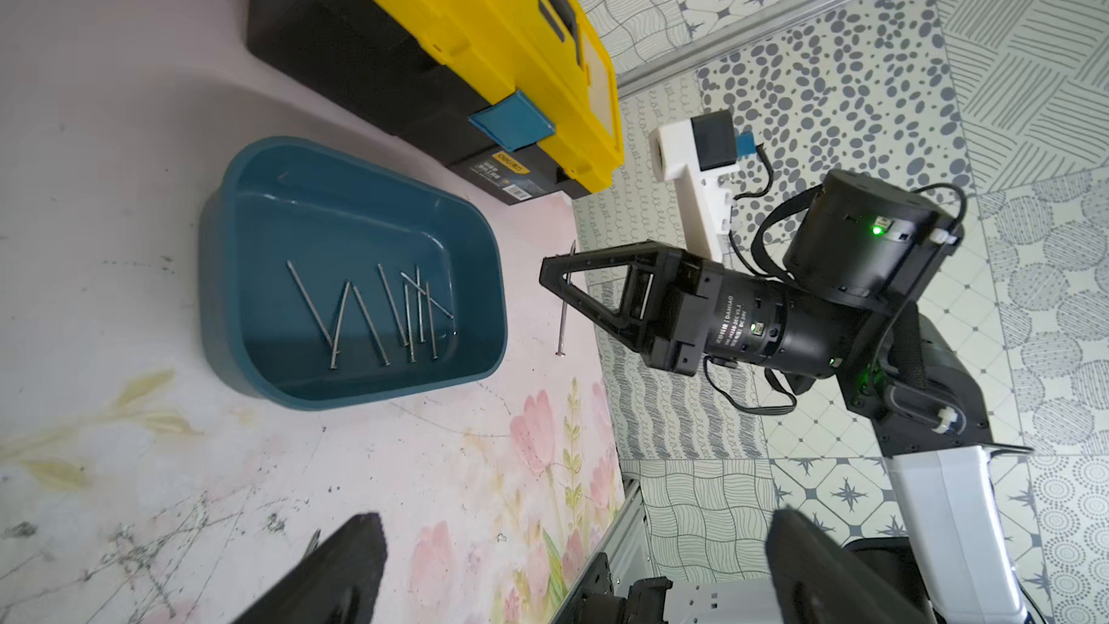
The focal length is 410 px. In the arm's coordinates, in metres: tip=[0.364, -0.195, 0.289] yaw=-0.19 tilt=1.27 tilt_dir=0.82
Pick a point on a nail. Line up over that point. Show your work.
Nail: pixel (289, 261)
Going straight down, the gripper lands at: (134, 531)
Gap right in the picture ≈ 0.023 m
Gap up in the picture ≈ 0.168 m
Picture right, in the arm's axes = (cos(yaw), sin(yaw)) = (cos(-0.19), sin(-0.19)) = (0.982, -0.189)
Picture up, in the arm's axes = (-sin(yaw), cos(yaw)) = (0.189, 0.982)
Move = gap right * picture right + gap up * picture up = 0.023 * (0.982, -0.189) + 0.168 * (0.189, 0.982) = (0.054, 0.161) m
New position = tip + move = (0.364, -0.195) + (0.054, 0.161) = (0.418, -0.034) m
Length of the move = sqrt(0.054^2 + 0.161^2) = 0.170 m
Lined up before the move (within 0.02 m)? 0.170 >= 0.02, so no
